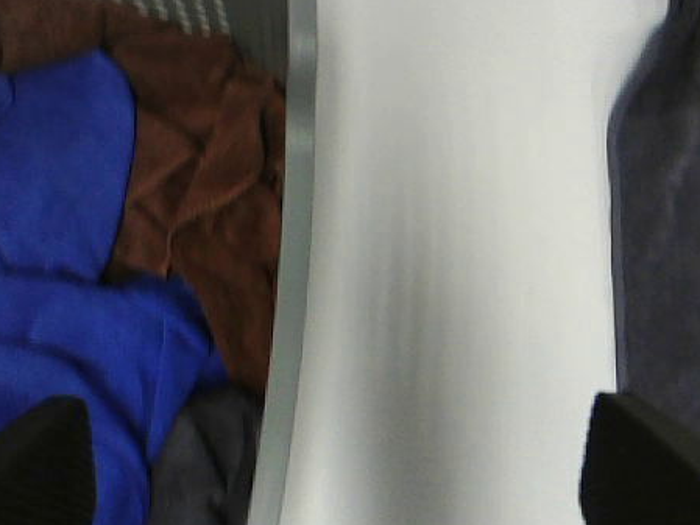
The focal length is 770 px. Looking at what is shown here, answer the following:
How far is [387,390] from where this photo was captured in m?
0.43

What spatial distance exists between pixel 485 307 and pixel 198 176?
0.18 meters

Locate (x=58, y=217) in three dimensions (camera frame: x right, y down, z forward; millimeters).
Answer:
(-143, -22, 376)

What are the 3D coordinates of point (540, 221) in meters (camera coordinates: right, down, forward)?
(0.111, -0.024, 0.449)

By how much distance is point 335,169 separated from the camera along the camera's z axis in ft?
1.48

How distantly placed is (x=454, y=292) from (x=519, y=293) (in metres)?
0.04

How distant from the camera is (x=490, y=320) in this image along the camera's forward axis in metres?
0.44

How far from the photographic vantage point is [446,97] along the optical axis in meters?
0.46

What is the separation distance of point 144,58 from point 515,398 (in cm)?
27.2

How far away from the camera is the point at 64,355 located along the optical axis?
14.62 inches

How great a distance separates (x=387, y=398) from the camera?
432 millimetres

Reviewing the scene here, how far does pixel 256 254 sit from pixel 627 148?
0.745ft

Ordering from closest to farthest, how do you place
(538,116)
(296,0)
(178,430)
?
(296,0)
(178,430)
(538,116)

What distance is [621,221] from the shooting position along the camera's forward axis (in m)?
0.45

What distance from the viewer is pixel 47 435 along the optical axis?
0.334 feet

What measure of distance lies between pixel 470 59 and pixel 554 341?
0.17 meters

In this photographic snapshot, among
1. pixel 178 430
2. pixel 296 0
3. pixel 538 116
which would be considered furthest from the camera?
pixel 538 116

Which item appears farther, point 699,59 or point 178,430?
point 699,59

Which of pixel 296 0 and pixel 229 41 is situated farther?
pixel 229 41

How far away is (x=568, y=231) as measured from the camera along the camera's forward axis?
44.9cm

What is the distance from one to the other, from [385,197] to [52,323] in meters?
0.19

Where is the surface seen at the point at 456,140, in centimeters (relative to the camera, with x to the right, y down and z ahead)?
(6.3, -7.2, 45.5)

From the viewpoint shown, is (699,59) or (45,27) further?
(699,59)
